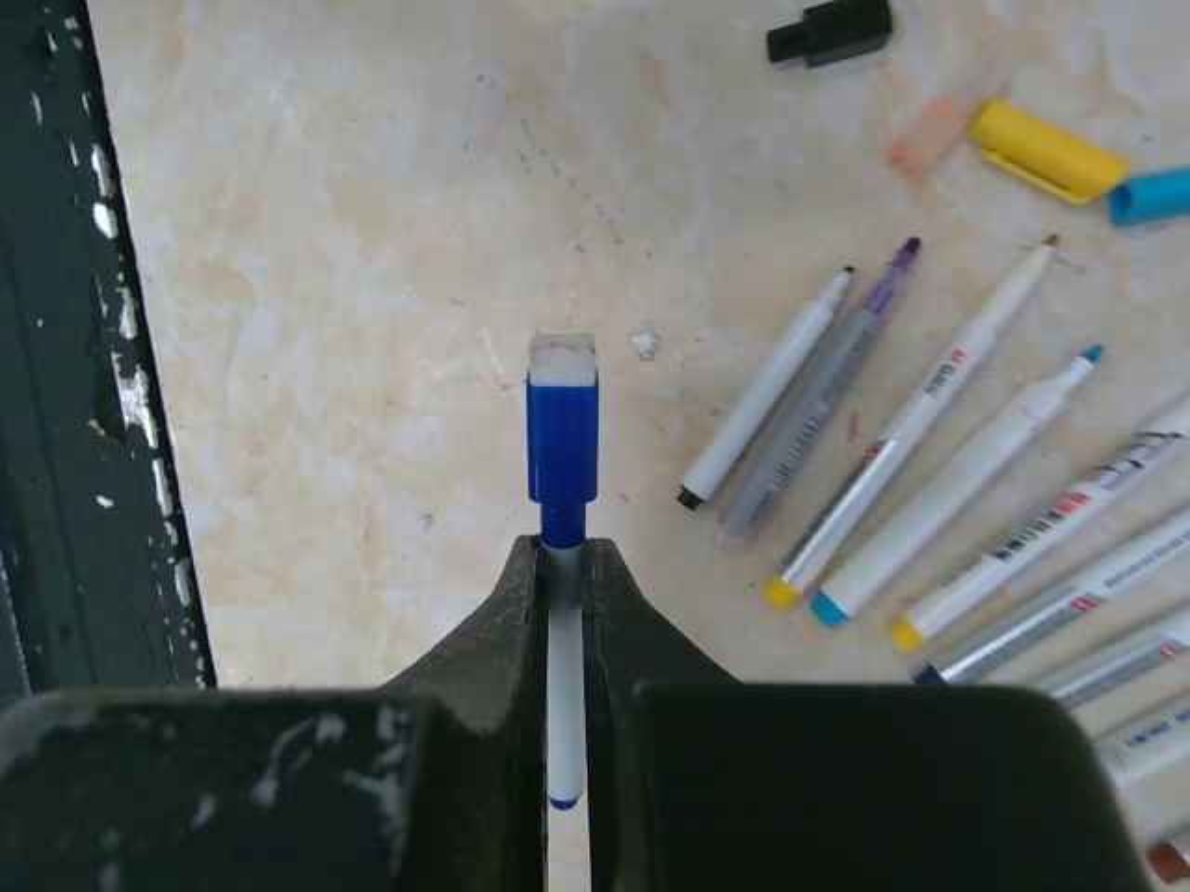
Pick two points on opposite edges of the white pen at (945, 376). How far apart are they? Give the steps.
Real size ≈ 13.3 cm
Opposite edges: (774, 602), (1054, 234)
Apparent size = √((1054 - 774)² + (602 - 234)²) = 462 px
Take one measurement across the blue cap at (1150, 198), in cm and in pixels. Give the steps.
Real size ≈ 1.3 cm
Opposite edges: (1146, 174), (1155, 220)
Apparent size = √((1155 - 1146)² + (220 - 174)²) = 47 px
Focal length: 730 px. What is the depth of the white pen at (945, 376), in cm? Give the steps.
Depth = focal length · real size / apparent size = 730 · 13.3 / 462 = 21.0 cm
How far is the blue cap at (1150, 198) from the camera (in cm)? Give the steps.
Depth = focal length · real size / apparent size = 730 · 1.3 / 47 = 20.2 cm
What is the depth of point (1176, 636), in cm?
20.6
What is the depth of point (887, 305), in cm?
21.0
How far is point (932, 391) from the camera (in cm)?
20.8
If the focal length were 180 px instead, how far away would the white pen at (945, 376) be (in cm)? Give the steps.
Depth = focal length · real size / apparent size = 180 · 13.3 / 462 = 5.2 cm
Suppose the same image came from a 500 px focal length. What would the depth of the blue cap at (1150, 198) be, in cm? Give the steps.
Depth = focal length · real size / apparent size = 500 · 1.3 / 47 = 13.8 cm
